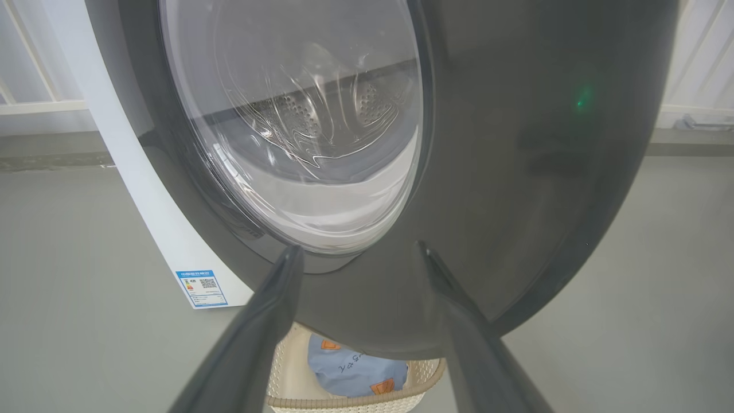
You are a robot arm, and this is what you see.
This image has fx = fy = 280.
What's the distance from my viewpoint to the surface at (643, 367)? About 52.7 centimetres.
How far is the surface at (102, 121) located from the surface at (75, 135)? About 133.2 centimetres.
Report the depth difference of the surface at (128, 387) with respect to the surface at (102, 121). About 12.2 centimetres.
What's the depth of the surface at (75, 135) in this frame? About 121.3 centimetres.
what depth is the surface at (64, 104) at About 105.3 centimetres.
Please tell me the depth of the surface at (78, 133) as seen from the camera. About 122.4 centimetres.
Quick one: depth of the surface at (88, 324)? About 56.3 centimetres.
Please give distance of the surface at (78, 133) from the surface at (643, 367). About 210.7 centimetres.
